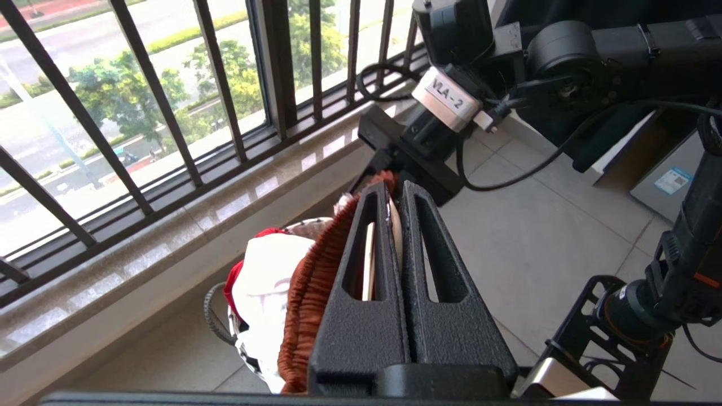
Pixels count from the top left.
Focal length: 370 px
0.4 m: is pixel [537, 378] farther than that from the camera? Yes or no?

yes

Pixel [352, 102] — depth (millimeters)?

1104 mm

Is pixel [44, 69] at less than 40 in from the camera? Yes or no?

yes

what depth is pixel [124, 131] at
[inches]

30.0 in

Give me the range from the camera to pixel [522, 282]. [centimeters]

115.1 cm

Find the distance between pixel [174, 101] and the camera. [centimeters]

79.2 cm

